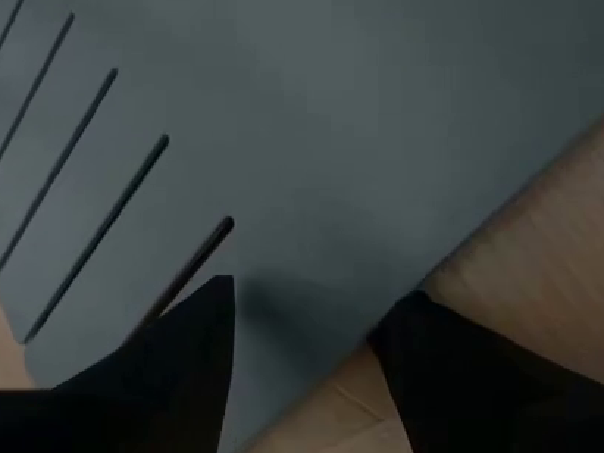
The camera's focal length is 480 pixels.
In the direction the gripper is pointing, how far off is the grey slotted board at pixel <366, 83> in centimeters?
Answer: Around 0.8 centimetres
Can you confirm the grey slotted board at pixel <366, 83> lies to the right of the end effector?
Answer: Yes
For pointing straight at the grey slotted board at pixel <366, 83>, is the needed shift up or down in the camera frame?
Answer: Up
